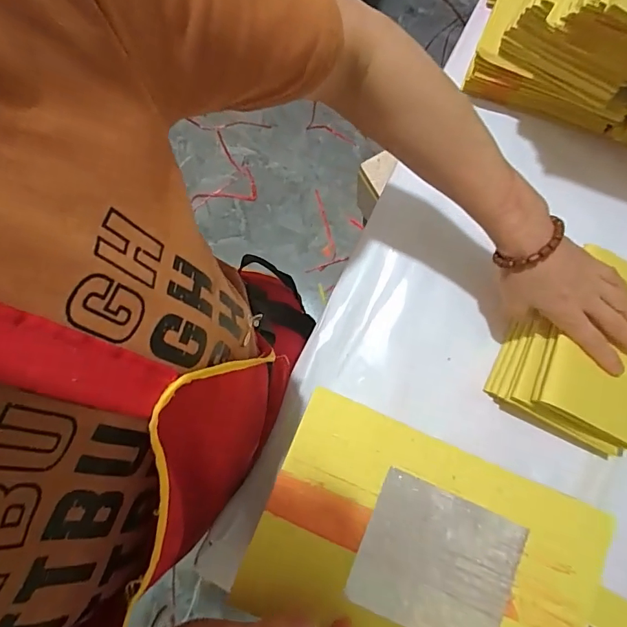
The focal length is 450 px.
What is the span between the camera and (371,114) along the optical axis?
0.992 feet

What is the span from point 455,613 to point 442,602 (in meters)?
0.010

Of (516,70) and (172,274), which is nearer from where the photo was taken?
(172,274)

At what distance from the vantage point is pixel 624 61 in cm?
36.8

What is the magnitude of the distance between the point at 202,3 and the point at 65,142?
8.8 centimetres

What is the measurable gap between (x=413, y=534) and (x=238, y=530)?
0.199 metres

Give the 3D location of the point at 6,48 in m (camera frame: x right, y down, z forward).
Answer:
(-0.094, -0.081, 0.135)

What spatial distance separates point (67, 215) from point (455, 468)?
290 mm

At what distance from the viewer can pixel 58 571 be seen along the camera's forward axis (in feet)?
0.620

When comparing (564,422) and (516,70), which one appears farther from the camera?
(516,70)

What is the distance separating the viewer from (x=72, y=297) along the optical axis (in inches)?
6.52

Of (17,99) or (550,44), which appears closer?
(17,99)

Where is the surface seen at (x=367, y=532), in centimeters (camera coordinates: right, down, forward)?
(3.8, 15.3, 31.8)

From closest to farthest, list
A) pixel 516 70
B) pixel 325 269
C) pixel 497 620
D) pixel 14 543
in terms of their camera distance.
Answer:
pixel 14 543 < pixel 497 620 < pixel 516 70 < pixel 325 269

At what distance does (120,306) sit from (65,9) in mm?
103

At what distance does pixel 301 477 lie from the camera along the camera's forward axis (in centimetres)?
32.1

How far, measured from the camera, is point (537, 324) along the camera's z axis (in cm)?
42.1

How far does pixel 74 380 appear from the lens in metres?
0.170

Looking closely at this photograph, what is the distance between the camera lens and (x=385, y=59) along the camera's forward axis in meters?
0.279

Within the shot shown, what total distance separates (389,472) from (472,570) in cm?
8.3

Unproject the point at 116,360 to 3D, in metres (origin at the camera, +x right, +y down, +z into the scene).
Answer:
(-0.079, 0.019, 0.181)

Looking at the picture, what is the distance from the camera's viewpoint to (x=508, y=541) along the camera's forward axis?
1.026 feet

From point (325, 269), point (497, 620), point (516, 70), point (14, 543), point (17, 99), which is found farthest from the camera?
point (325, 269)
